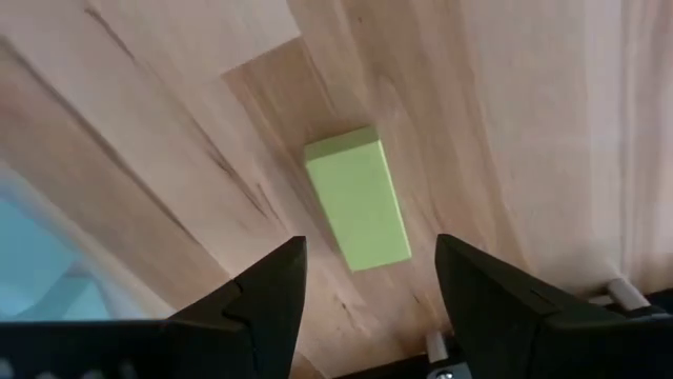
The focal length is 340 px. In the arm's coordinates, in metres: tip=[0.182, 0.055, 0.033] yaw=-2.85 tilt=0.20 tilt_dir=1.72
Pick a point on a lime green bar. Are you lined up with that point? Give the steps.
Lime green bar: at (358, 198)
Spot straight below the gripper: (373, 197)
Error right in the picture ≈ -0.005 m
Error up in the picture ≈ 0.000 m
Picture right, in the arm's axes = (cos(yaw), sin(yaw)) = (cos(-2.85), sin(-2.85)) = (-0.958, -0.287)
Picture up, in the arm's axes = (-sin(yaw), cos(yaw)) = (0.287, -0.958)
Move = error right * picture right + error up * picture up = -0.005 * (-0.958, -0.287) + 0.000 * (0.287, -0.958) = (0.005, 0.001) m
New position = tip + move = (0.182, 0.055) + (0.005, 0.001) = (0.187, 0.056) m
Length of the move = sqrt(0.005^2 + 0.001^2) = 0.005 m
Lined up (within 0.02 m)? 0.005 < 0.02, so yes
